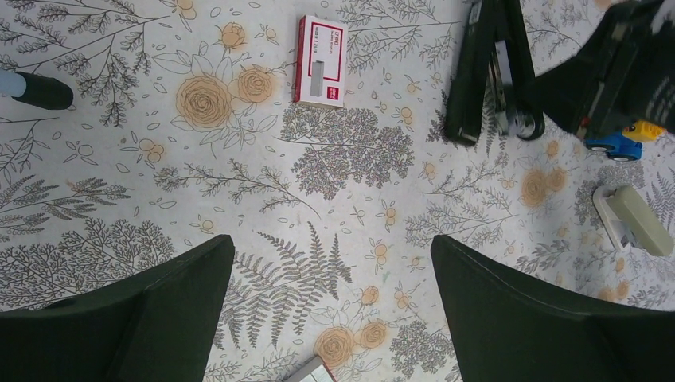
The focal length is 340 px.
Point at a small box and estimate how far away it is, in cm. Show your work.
Location: (321, 39)
Edge pixels: (297, 59), (345, 62)
Size in the image = √((345 − 297)² + (62 − 59)²) = 48 px
Physical size ≈ 4.0 cm
Distance = focal length × physical size ÷ size in the image = 340 × 4.0 ÷ 48 = 28.3 cm
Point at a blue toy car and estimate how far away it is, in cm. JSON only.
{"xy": [622, 149], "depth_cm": 42.8}
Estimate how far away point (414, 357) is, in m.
0.350
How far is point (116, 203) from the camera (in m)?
0.238
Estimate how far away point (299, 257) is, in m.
0.294
